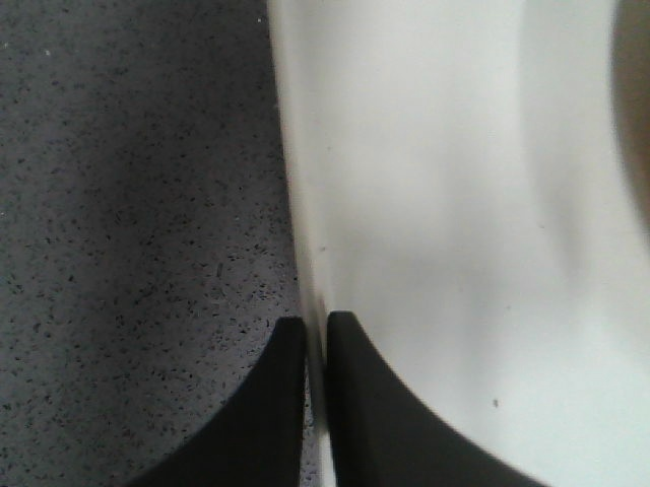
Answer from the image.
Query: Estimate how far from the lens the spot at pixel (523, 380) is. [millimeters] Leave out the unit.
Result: 160
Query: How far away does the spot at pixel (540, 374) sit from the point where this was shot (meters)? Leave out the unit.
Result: 0.160
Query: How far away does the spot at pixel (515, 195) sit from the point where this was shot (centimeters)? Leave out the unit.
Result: 15.8
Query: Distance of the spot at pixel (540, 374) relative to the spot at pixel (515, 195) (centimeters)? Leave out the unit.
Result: 5.7
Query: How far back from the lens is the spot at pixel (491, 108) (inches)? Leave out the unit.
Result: 6.2
